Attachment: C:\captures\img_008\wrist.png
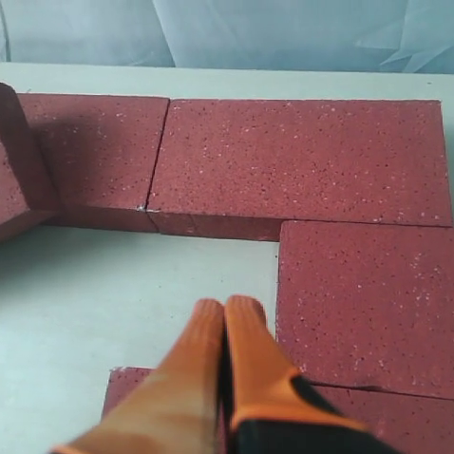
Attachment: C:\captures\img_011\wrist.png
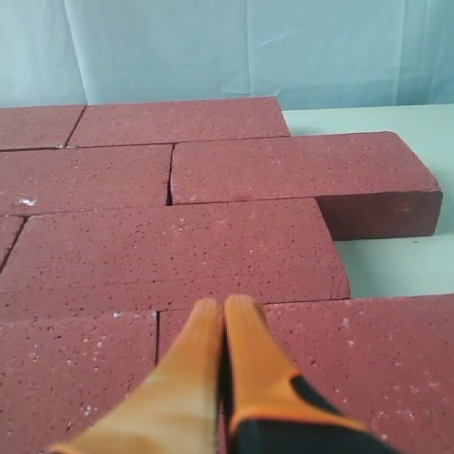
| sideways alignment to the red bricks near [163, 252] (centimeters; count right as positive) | -4 |
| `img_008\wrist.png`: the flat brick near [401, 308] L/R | right |
